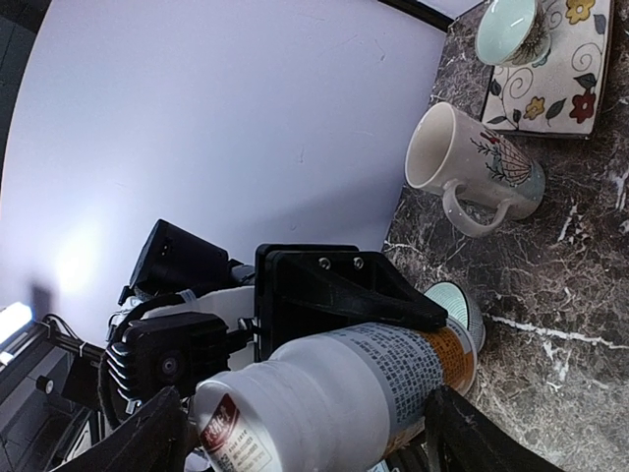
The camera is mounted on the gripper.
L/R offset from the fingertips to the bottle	0.8 cm to the right
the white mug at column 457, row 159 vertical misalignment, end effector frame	3.2 cm up
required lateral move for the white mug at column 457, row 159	Right
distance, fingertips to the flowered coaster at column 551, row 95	40.0 cm
